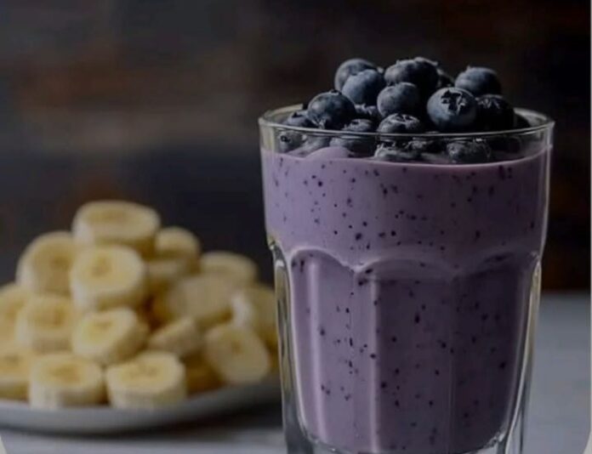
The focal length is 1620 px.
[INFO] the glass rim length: 8.7 cm
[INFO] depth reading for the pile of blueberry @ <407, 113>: 45.4 cm
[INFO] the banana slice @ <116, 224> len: 3.1 cm
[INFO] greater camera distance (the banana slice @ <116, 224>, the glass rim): the banana slice
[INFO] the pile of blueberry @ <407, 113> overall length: 6.8 cm
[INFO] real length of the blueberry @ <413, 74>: 1.5 cm
